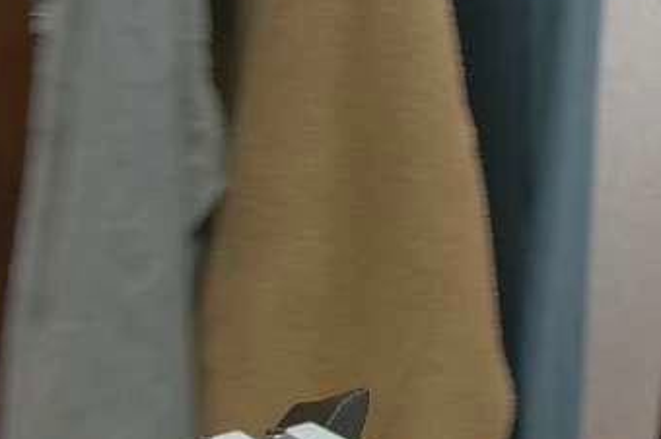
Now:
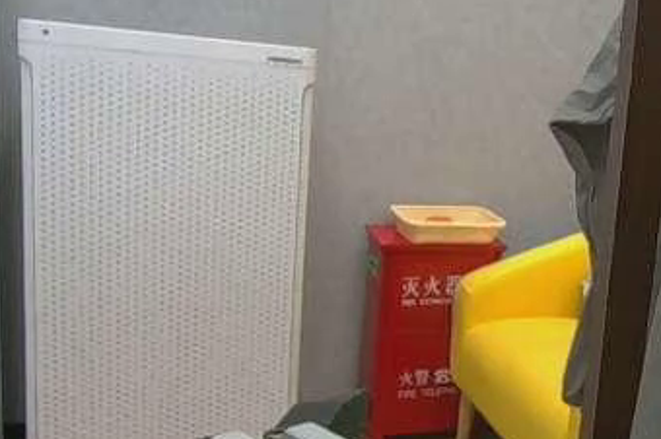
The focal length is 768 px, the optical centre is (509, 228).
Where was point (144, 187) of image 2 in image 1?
out of view
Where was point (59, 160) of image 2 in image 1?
out of view
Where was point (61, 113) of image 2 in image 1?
out of view
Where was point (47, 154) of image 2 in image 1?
out of view
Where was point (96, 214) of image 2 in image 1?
out of view
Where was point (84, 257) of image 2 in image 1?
out of view
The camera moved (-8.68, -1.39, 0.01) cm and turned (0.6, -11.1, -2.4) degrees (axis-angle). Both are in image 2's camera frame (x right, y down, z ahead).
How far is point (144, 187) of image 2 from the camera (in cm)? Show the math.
In image 1: out of view, so can't triangulate
Depth ≈ 141.9 cm
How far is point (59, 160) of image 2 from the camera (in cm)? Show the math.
In image 1: out of view, so can't triangulate
Depth ≈ 134.1 cm
